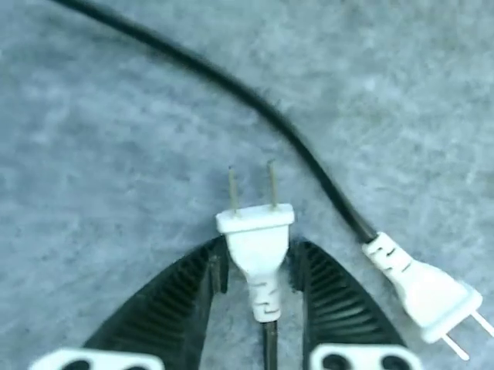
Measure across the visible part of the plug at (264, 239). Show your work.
Actual size ≈ 1.8 cm
Opposite edges: (230, 254), (288, 230)
Size in the image = √((288 − 230)² + (254 − 230)²) = 63 px
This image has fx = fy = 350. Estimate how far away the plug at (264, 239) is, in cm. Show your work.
Distance from the camera = focal length × actual size / size in the image = 350 × 1.8 / 63 = 10.0 cm
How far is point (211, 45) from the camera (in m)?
0.10
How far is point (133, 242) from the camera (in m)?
0.11
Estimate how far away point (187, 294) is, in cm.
9.3
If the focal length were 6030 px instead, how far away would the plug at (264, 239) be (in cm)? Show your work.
Distance from the camera = focal length × actual size / size in the image = 6030 × 1.8 / 63 = 172.3 cm
